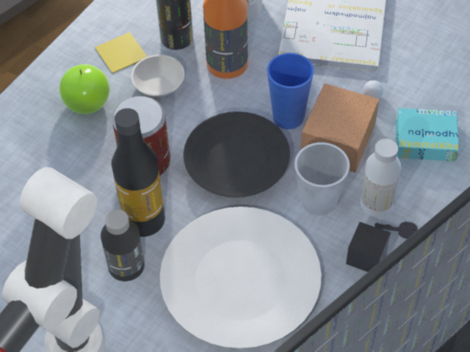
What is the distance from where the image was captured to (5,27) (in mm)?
2782

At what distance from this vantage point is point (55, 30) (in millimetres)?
2772

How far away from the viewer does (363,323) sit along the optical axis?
0.908 meters

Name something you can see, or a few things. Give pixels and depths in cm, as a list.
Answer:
- block (367, 246): 135.2 cm
- plate (236, 154): 149.4 cm

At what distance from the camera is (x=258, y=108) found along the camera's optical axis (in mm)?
1547

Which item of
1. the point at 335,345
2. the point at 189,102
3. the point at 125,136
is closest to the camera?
the point at 335,345

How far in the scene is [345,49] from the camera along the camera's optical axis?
1.593 meters

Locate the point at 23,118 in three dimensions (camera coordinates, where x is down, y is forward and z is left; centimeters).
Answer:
(-8.8, 154.5, 32.1)

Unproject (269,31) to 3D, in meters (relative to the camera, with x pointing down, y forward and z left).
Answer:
(-0.233, 1.638, -0.056)

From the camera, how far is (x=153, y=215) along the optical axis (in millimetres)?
1386

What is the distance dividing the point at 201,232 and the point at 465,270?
1.502 feet

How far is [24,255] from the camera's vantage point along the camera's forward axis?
4.612 ft

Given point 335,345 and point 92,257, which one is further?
point 92,257

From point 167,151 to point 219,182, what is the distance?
0.088 m

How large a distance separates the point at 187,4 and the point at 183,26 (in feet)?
0.130

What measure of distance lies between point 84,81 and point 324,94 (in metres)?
0.353

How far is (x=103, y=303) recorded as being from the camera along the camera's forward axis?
1.360 metres

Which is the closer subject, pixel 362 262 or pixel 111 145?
pixel 362 262
